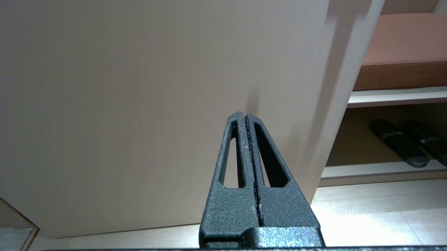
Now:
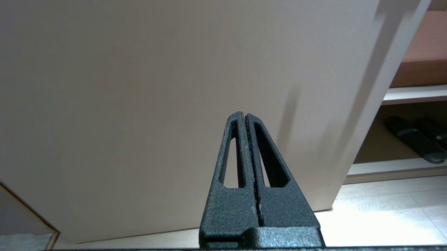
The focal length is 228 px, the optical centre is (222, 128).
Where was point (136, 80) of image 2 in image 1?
[93, 79]
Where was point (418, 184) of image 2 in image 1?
[399, 188]
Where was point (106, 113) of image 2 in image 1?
[68, 111]
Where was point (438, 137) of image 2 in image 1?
[422, 141]
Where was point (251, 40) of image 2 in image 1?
[203, 41]
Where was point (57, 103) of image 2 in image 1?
[19, 101]
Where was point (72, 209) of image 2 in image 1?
[46, 204]
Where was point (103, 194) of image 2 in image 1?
[75, 190]
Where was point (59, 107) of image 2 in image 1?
[21, 104]
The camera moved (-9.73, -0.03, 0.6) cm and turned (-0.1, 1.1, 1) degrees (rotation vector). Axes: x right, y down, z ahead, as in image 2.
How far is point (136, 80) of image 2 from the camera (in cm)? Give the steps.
Match in image 1: (93, 79)
Lens distortion: small
Without the rotation = (93, 79) rotated by (0.1, -1.1, -1) degrees = (86, 80)
Disparity in x = 86 - 136 = -50 px
Pixels from centre = 86 - 222 = -136 px
Depth = (focal length * move right - pixels from centre * move ahead) / disparity = (228 * (-9.73) - (-136) * 0.6) / (-50) = (-2218.44 - (-81.6)) / (-50) = -2136.84 / (-50) = 42.7 cm
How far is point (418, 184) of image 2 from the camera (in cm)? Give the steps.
Match in image 1: (399, 188)
Lens distortion: small
Without the rotation = (399, 188) rotated by (0.1, -1.1, -1) degrees = (393, 184)
Disparity in x = 393 - 418 = -25 px
Pixels from centre = 393 - 222 = 171 px
Depth = (focal length * move right - pixels from centre * move ahead) / disparity = (228 * (-9.73) - 171 * 0.6) / (-25) = (-2218.44 - 102.6) / (-25) = -2321.04 / (-25) = 92.8 cm
